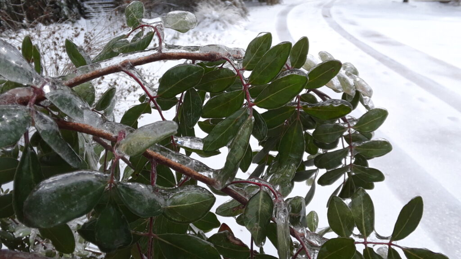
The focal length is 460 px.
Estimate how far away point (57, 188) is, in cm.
22.8
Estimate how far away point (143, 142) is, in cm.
22.8
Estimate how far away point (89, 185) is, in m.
0.234
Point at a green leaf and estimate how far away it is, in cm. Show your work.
Pixel: (63, 198)
Opposite edges: (16, 214), (109, 176)
Span in the image = √((109 - 16)² + (214 - 176)²) = 100 px
True span ≈ 5.0 cm
Distance from the camera = focal length · true span / span in the image = 460 · 5.0 / 100 = 23.0 cm
